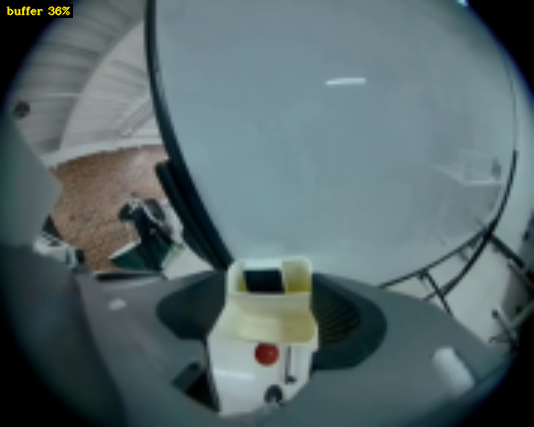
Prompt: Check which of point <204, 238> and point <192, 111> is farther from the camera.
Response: Point <204, 238>, it's more distant.

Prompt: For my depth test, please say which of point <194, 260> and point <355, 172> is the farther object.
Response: It's point <194, 260>.

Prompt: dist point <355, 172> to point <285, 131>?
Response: That's roughly 7.4 cm.

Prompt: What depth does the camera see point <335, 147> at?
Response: About 9.1 cm from the camera.

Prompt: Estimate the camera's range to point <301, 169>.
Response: It's 10.5 cm away.

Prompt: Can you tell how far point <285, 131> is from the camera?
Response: Roughly 9.1 cm from the viewpoint.

